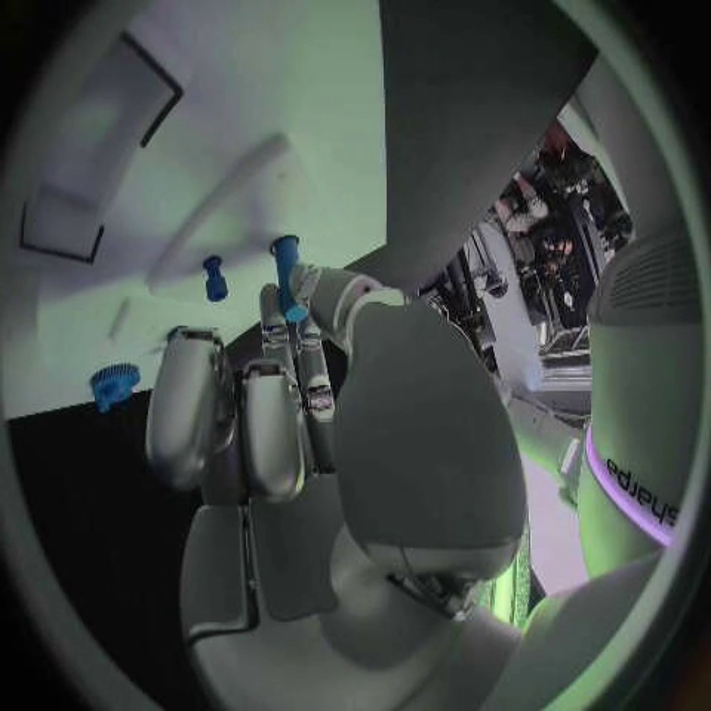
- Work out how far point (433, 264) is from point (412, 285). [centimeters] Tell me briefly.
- About 10.4 cm apart.
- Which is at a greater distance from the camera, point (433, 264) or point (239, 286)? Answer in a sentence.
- Point (433, 264) is further away.
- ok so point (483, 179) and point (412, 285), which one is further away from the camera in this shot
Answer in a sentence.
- I'd go with point (412, 285).
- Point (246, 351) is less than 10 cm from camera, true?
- no
